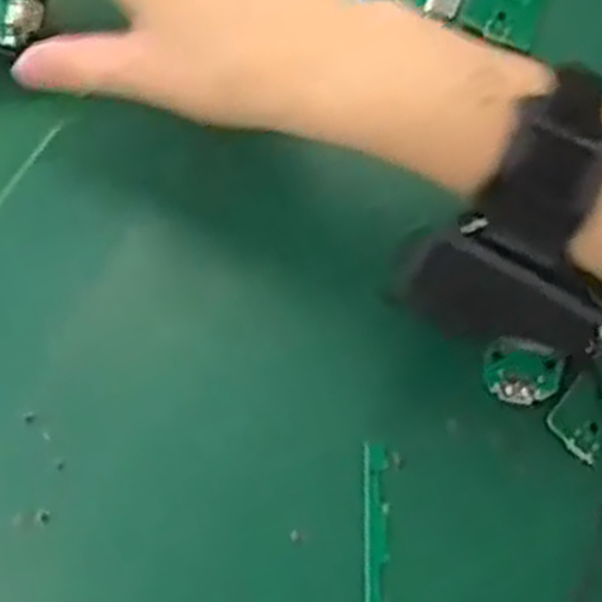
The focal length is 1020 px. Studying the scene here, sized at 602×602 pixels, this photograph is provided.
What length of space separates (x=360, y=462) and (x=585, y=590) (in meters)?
0.092

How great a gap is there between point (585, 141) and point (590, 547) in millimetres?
149

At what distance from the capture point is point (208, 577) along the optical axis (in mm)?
361

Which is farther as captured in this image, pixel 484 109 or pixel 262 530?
pixel 262 530

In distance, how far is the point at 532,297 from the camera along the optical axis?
0.343 metres

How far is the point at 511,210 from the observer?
33.5 centimetres

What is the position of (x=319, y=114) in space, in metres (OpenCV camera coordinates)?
(0.006, -0.063, 0.341)

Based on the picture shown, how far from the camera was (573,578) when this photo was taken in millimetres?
364

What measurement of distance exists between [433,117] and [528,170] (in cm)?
3.5

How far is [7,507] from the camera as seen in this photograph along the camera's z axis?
36.5cm

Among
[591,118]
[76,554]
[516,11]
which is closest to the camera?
[591,118]

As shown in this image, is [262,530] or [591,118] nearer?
[591,118]

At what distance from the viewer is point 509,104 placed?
0.322 m

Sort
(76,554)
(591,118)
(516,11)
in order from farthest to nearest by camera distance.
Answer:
(516,11) > (76,554) > (591,118)

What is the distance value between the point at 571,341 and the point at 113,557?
0.582 ft

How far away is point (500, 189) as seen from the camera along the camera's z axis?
33.4 centimetres

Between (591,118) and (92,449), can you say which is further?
(92,449)

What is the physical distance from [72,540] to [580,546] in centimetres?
18.2

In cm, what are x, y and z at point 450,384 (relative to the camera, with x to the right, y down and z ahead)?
(5.8, 3.2, 39.3)

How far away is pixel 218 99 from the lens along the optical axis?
34.7cm

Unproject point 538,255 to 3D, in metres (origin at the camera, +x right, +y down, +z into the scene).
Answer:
(0.079, -0.015, 0.339)

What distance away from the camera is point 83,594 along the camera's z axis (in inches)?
14.05

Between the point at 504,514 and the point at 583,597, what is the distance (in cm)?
3.9
